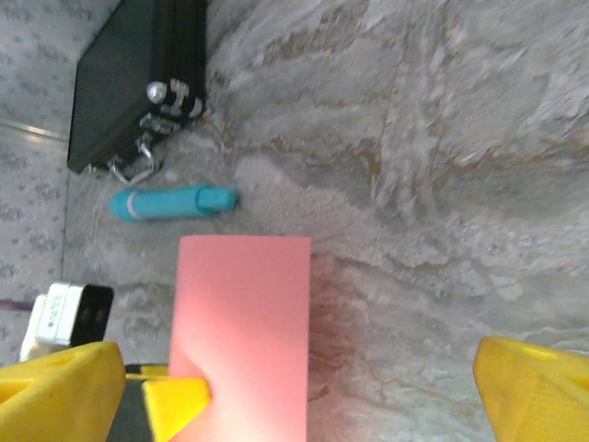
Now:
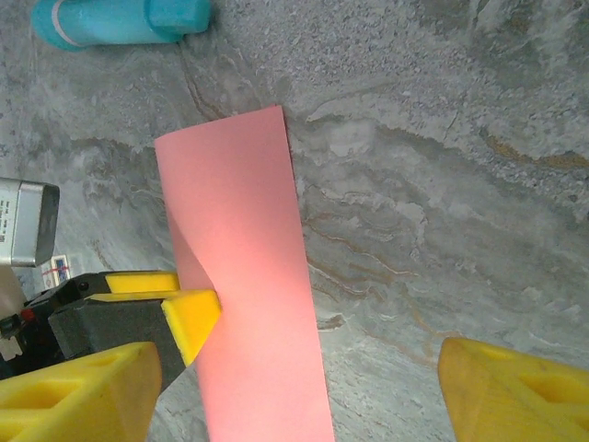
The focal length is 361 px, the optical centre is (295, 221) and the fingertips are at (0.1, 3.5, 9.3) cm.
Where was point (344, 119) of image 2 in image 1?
[317, 255]
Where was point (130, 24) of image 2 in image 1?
[183, 206]
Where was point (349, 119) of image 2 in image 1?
[320, 255]
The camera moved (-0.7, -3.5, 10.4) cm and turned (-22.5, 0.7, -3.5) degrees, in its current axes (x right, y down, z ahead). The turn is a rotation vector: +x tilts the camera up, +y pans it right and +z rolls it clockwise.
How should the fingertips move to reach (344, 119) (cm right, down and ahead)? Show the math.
Match in image 1: (317, 255)
Lens distortion: small
With the camera's turn undone = (317, 255) rotated by (22.5, -0.7, 3.5) degrees = (316, 111)
Disparity in x = 316 - 344 = -28 px
Pixels from centre = 316 - 295 = 21 px
Depth = (focal length * move right - pixels from centre * move ahead) / disparity = (361 * (-0.7) - 21 * 10.4) / (-28) = (-252.7 - 218.4) / (-28) = -471.1 / (-28) = 16.8 cm
Right of the camera = (x - centre x) * depth / focal length = (344 - 295) * 16.8 / 361 = 2.3 cm
Down from the camera = (y - centre y) * depth / focal length = (119 - 221) * 16.8 / 361 = -4.7 cm
From the fingertips = (right, down, depth) - fingertips = (2.3, -4.7, 16.8) - (0.1, 3.5, 9.3) = (2.2, -8.2, 7.5) cm
If I closed now, would that point be between the fingertips? no
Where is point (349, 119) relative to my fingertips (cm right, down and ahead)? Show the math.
Match in image 1: (320, 255)
Lens distortion: small
With the camera's turn undone = (320, 255) rotated by (22.5, -0.7, 3.5) degrees = (319, 111)
Disparity in x = 319 - 349 = -30 px
Pixels from centre = 319 - 295 = 24 px
Depth = (focal length * move right - pixels from centre * move ahead) / disparity = (361 * (-0.7) - 24 * 10.4) / (-30) = (-252.7 - 249.6) / (-30) = -502.3 / (-30) = 16.7 cm
Right of the camera = (x - centre x) * depth / focal length = (349 - 295) * 16.7 / 361 = 2.5 cm
Down from the camera = (y - centre y) * depth / focal length = (119 - 221) * 16.7 / 361 = -4.7 cm
From the fingertips = (right, down, depth) - fingertips = (2.5, -4.7, 16.7) - (0.1, 3.5, 9.3) = (2.4, -8.2, 7.4) cm
If I closed now, would that point be between the fingertips? no
